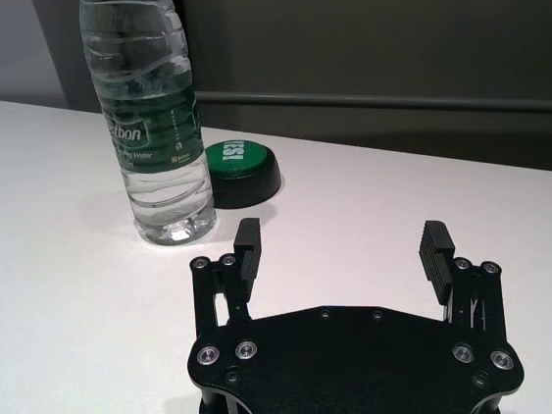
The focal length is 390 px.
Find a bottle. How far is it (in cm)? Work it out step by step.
Position in the image: (131, 30)
Endpoints: (99, 100), (191, 82)
Span in pixels = sqrt((191 - 99)^2 + (100 - 82)^2) = 94 px
Real span ≈ 6.0 cm
Depth = focal length * real span / span in pixels = 390 * 6.0 / 94 = 24.9 cm
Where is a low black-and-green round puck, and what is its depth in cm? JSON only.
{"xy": [245, 173], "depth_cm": 34.3}
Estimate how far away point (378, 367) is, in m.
0.098
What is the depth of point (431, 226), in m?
0.168
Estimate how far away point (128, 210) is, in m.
0.348
